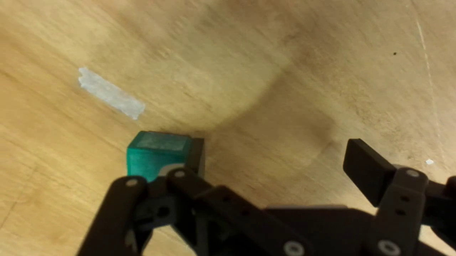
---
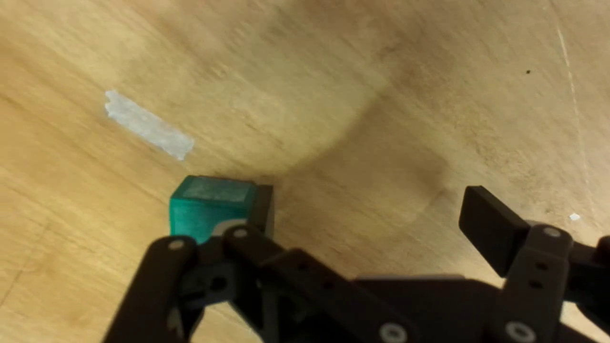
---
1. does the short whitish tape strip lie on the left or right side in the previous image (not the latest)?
left
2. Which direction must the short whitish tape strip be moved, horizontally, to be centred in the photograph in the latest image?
right
